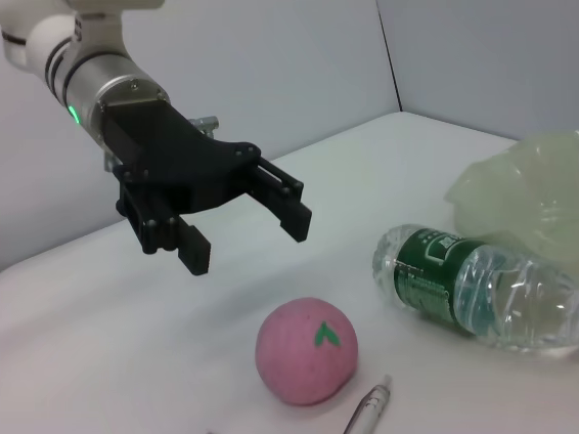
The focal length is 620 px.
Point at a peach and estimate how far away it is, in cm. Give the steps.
Pixel: (306, 350)
Endpoints: (268, 388), (343, 313)
Span in pixels = √((343 − 268)² + (388 − 313)²) = 106 px
Real span ≈ 6.8 cm
Depth = focal length × real span / span in pixels = 620 × 6.8 / 106 = 39.8 cm
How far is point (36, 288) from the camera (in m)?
0.711
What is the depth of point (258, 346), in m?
0.412
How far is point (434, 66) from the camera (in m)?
0.819
